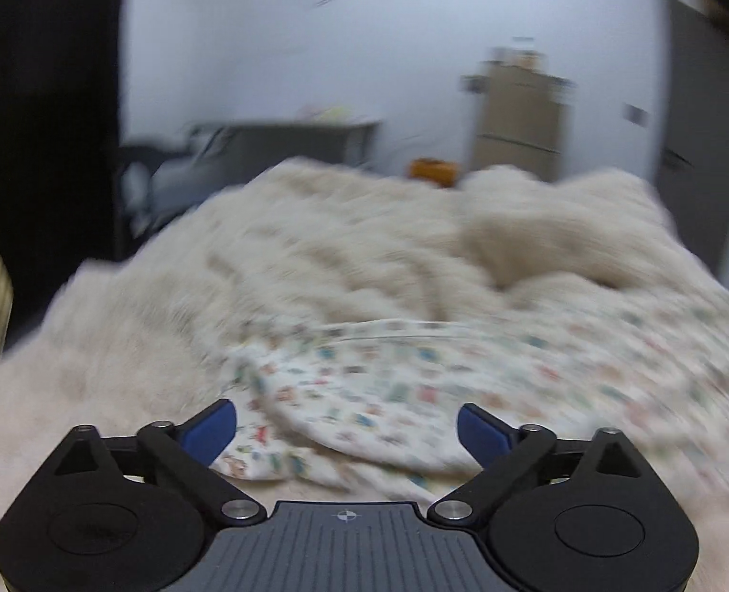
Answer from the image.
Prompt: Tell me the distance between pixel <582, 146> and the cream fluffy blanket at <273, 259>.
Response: Just about 169 centimeters.

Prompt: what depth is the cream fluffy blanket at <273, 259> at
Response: I'd say 56 centimeters.

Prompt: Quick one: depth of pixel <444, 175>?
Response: It's 150 centimeters away.

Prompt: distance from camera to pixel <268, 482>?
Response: Roughly 26 centimeters from the viewpoint.

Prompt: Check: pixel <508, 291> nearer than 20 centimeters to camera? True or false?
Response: false

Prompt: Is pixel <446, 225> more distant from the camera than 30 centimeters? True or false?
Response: true

